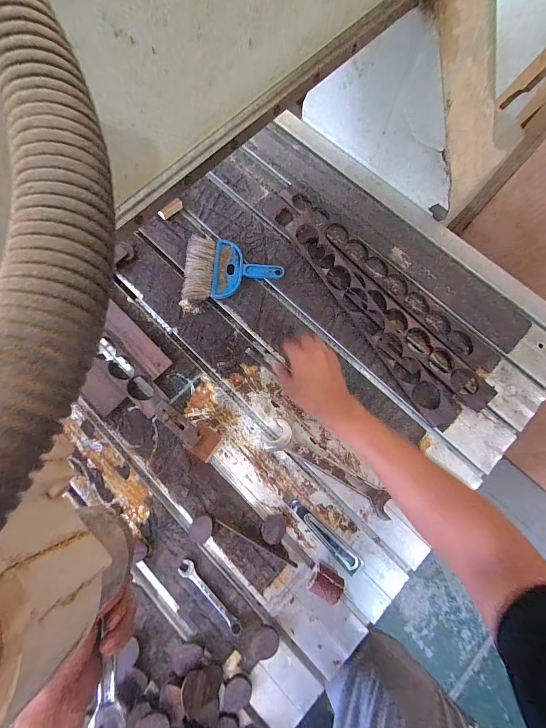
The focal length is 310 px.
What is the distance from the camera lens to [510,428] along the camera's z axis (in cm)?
54.9

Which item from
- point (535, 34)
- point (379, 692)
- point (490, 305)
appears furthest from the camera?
point (535, 34)

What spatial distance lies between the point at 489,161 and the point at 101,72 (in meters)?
0.717

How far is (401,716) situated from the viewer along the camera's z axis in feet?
1.473

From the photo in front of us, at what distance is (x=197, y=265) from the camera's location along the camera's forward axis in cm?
60.4

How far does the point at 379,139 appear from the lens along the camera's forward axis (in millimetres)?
620

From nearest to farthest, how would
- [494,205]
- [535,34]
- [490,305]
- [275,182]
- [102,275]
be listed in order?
[102,275] < [490,305] < [275,182] < [494,205] < [535,34]

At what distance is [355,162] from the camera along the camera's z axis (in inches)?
27.00

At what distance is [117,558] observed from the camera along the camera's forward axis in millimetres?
298

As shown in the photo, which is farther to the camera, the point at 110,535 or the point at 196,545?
the point at 196,545

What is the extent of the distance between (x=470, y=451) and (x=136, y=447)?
1.892ft

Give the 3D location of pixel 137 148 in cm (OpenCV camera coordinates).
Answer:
(-10.8, -17.2, 25.1)

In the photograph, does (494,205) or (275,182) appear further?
(494,205)

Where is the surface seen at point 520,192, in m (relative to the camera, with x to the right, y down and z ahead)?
(0.564, -0.390, 0.716)

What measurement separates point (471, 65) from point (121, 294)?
0.709m

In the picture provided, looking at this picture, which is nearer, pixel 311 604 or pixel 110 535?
pixel 110 535

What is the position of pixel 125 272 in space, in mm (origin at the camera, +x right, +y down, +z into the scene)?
(-291, -181, 621)

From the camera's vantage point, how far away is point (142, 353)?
0.576 meters

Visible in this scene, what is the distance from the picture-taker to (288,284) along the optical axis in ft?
2.023

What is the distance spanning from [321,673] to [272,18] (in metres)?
0.774

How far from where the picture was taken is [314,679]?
0.464 metres

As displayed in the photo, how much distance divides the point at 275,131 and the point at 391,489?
76.1 cm

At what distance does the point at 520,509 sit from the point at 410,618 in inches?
23.47
